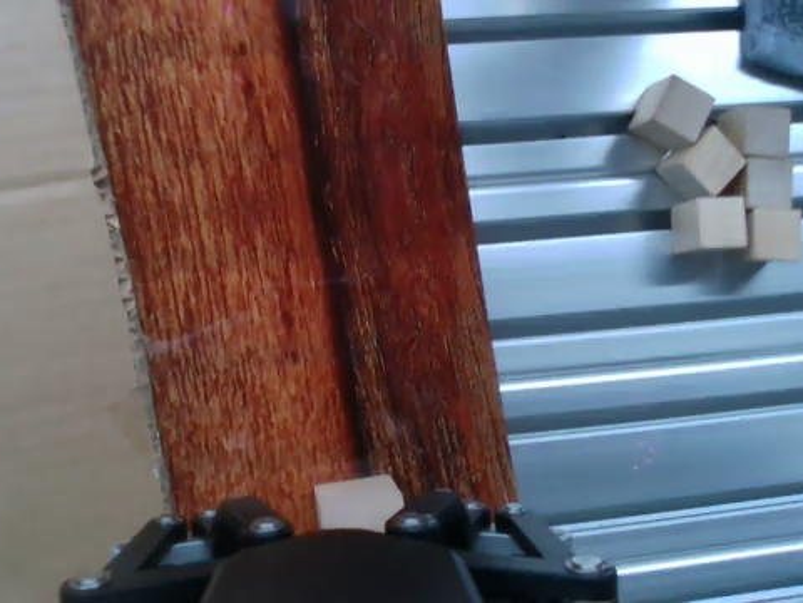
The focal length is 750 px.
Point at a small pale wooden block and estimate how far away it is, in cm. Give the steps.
Pixel: (710, 216)
Endpoints: (706, 197), (710, 248)
Size in the image = √((710 - 706)² + (248 - 197)²) = 51 px
Physical size ≈ 1.9 cm
Distance from the camera = focal length · physical size / size in the image = 750 · 1.9 / 51 = 27.9 cm
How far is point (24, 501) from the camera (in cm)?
27.3
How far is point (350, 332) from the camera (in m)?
0.293
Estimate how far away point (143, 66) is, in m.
0.282
